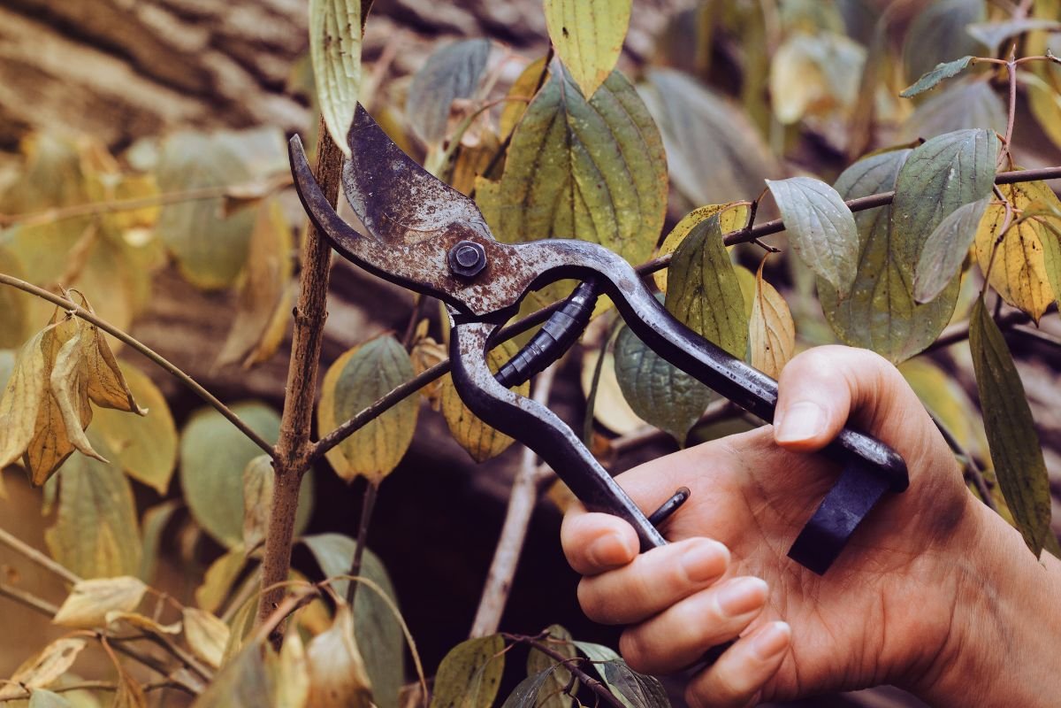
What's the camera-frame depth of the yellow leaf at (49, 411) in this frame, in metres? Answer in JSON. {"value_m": 0.357}
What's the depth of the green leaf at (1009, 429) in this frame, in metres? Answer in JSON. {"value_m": 0.359}
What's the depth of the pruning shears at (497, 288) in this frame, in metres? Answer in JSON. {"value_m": 0.384}
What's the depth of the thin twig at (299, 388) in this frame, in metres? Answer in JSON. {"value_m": 0.383}
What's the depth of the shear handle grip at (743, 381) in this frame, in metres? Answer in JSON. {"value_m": 0.365}
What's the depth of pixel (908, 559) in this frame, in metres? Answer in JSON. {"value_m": 0.418}
